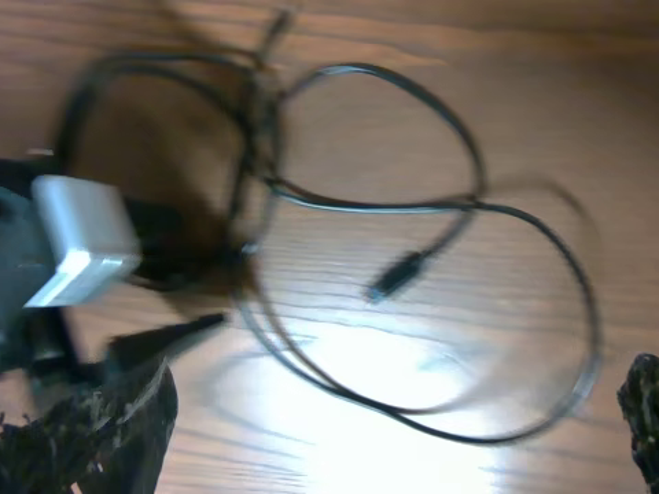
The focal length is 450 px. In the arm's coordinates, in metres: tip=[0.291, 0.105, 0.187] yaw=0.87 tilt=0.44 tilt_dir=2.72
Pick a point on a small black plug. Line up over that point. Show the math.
Small black plug: at (402, 272)
Where the gripper would land: (431, 295)
Error right in the picture ≈ -0.019 m
Error up in the picture ≈ 0.015 m
Picture right, in the arm's axes = (cos(yaw), sin(yaw)) = (cos(0.87), sin(0.87)) = (0.645, 0.764)
Picture up, in the arm's axes = (-sin(yaw), cos(yaw)) = (-0.764, 0.645)
Move = error right × picture right + error up × picture up = -0.019 × (0.645, 0.764) + 0.015 × (-0.764, 0.645) = (-0.024, -0.005) m
Target = tip + move = (0.291, 0.105) + (-0.024, -0.005) = (0.267, 0.100) m
Distance to move = √((-0.024)² + (-0.005)²) = 0.025 m
Lined up before the move (within 0.02 m)? 0.025 ≥ 0.02, so no
